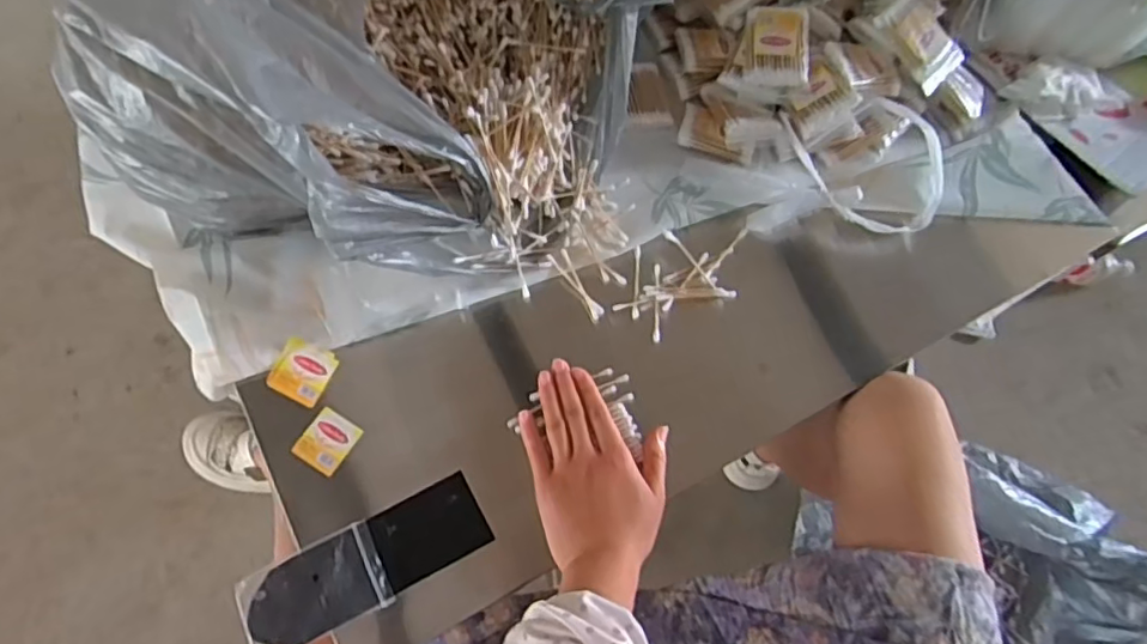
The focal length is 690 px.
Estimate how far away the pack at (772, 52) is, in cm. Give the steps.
Edge pixels: (776, 6), (776, 88)
Physical size: about 7.8 cm
Apparent size = 88 - 6 = 82 px
Depth = focal length * physical size / apparent size = 690 * 7.8 / 82 = 65.6 cm
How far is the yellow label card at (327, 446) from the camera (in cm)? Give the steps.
Edge pixels: (345, 417), (309, 466)
Physical size: about 4.9 cm
Apparent size = sqrt((345 - 309)^2 + (466 - 417)^2) = 61 px
Depth = focal length * physical size / apparent size = 690 * 4.9 / 61 = 55.4 cm
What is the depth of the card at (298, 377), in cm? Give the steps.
Edge pixels: (317, 346), (288, 398)
Physical size: about 4.9 cm
Apparent size = sqrt((317 - 288)^2 + (398 - 346)^2) = 60 px
Depth = focal length * physical size / apparent size = 690 * 4.9 / 60 = 56.4 cm
